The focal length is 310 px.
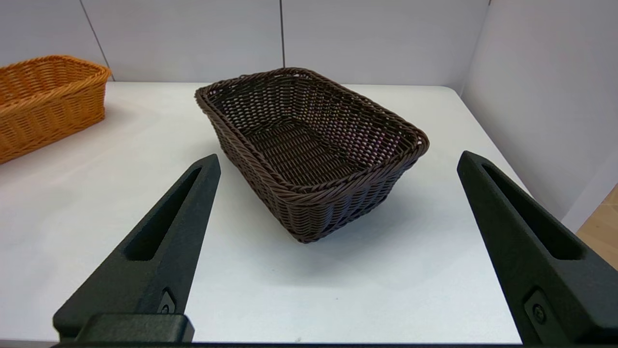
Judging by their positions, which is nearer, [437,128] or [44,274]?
[44,274]

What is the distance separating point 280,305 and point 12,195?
391mm

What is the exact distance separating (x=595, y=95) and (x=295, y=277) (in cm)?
39.8

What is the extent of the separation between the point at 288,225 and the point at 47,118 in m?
0.424

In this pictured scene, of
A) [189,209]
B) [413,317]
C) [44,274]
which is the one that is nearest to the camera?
[189,209]

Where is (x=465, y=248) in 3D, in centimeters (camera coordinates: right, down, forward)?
(16.6, 7.7, 33.2)

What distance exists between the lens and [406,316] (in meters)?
0.275

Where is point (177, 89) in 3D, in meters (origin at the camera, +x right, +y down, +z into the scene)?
(-0.285, -0.186, 0.667)

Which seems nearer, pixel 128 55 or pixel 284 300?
pixel 284 300

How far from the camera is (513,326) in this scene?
0.870 ft

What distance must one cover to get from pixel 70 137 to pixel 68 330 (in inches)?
22.72

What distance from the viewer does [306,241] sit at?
0.337 m

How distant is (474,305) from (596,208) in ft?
0.750

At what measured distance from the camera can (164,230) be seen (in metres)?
0.089

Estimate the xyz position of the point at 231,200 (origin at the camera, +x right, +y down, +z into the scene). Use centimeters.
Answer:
(-10.0, 3.0, 39.5)

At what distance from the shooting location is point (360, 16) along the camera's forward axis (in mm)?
601

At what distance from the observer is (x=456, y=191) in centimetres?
40.6

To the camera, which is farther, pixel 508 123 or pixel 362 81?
pixel 362 81

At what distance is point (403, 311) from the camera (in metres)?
0.279

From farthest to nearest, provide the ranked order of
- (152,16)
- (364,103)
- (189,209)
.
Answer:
(152,16)
(364,103)
(189,209)

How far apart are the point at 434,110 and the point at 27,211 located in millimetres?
643

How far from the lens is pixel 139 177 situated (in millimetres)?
431

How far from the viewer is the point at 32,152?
479 mm
